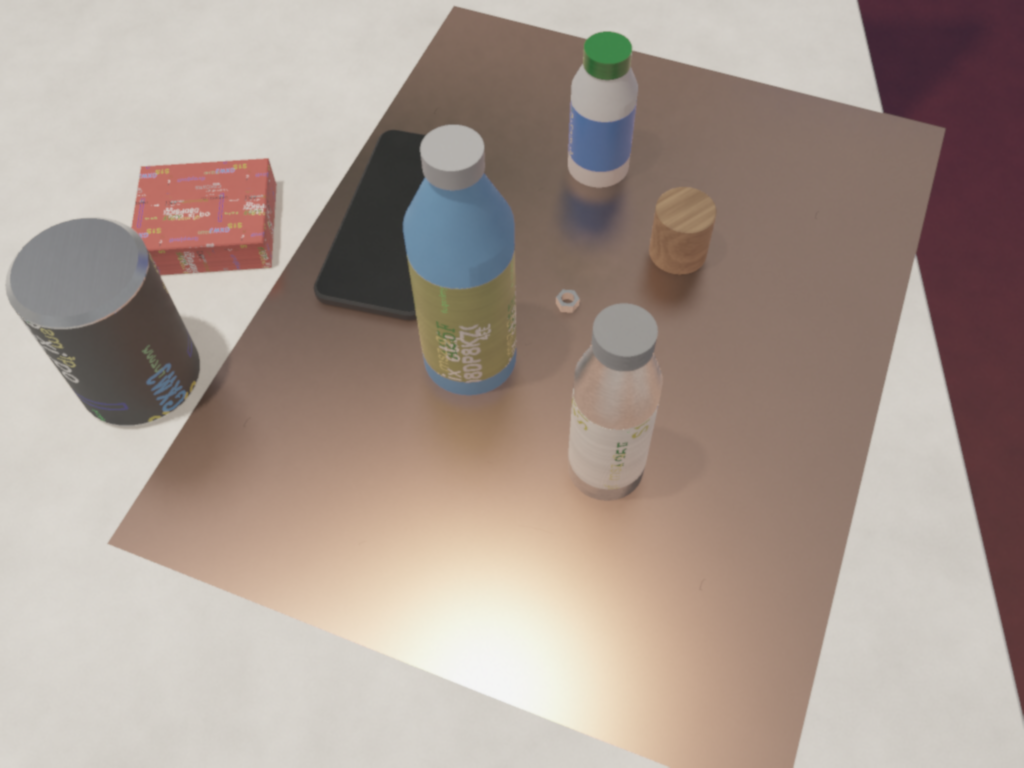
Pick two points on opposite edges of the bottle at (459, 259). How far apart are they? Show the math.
Real size ≈ 5.5 cm
Edges: (408, 262), (514, 257)
Size in pixels = √((514 - 408)² + (262 - 257)²) = 106 px
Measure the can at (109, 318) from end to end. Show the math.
Real size ≈ 12.5 cm
Edges: (45, 229), (175, 409)
Size in pixels = √((175 - 45)² + (409 - 229)²) = 222 px
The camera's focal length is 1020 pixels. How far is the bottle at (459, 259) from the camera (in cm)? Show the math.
Depth = focal length · real size / size in pixels = 1020 · 5.5 / 106 = 52.9 cm
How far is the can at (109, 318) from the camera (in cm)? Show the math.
Depth = focal length · real size / size in pixels = 1020 · 12.5 / 222 = 57.4 cm
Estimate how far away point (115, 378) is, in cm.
56.1
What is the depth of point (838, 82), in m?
0.757
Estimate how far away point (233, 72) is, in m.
0.771
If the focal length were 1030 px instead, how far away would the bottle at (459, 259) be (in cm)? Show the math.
Depth = focal length · real size / size in pixels = 1030 · 5.5 / 106 = 53.4 cm
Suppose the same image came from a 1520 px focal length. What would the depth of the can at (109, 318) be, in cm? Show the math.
Depth = focal length · real size / size in pixels = 1520 · 12.5 / 222 = 85.6 cm
